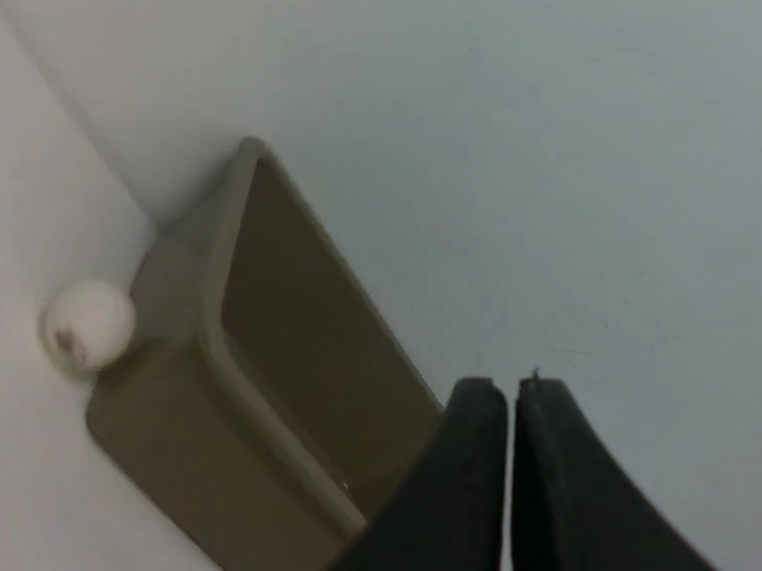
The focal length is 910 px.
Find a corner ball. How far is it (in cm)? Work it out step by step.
Position in the image: (87, 327)
Endpoints: (51, 362), (122, 291)
Span in pixels = √((122 - 51)² + (362 - 291)²) = 100 px
Real span ≈ 4.6 cm
Depth = focal length · real span / span in pixels = 910 · 4.6 / 100 = 41.9 cm
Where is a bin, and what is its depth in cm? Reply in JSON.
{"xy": [210, 317], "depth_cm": 40.8}
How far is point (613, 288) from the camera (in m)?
0.666
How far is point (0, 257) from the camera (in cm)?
42.7
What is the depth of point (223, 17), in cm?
54.5
